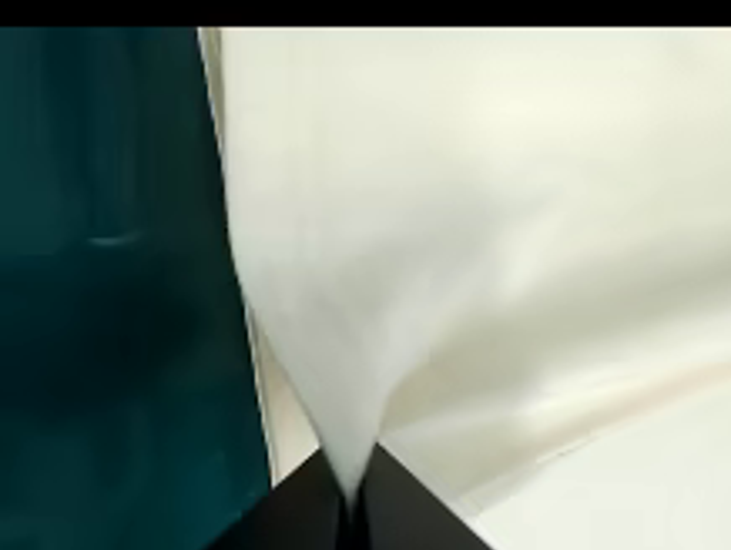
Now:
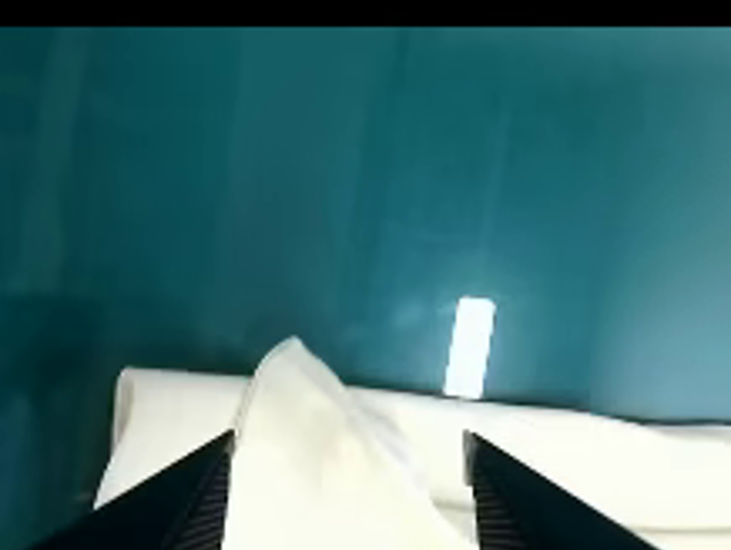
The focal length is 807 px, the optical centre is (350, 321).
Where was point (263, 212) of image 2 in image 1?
out of view
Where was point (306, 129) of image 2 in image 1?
out of view
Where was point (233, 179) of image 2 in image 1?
out of view
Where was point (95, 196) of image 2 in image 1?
out of view
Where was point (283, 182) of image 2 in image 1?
out of view
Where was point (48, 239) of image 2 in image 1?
out of view
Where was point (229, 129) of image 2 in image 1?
out of view
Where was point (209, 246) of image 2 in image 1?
out of view
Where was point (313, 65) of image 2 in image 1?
out of view
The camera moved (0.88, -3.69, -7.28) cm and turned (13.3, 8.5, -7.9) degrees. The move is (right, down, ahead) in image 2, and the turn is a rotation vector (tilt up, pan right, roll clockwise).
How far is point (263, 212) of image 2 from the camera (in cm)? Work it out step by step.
In image 1: out of view, so can't triangulate
Estimated depth: about 29.0 cm
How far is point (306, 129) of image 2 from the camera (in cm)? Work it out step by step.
In image 1: out of view, so can't triangulate
Estimated depth: about 29.5 cm
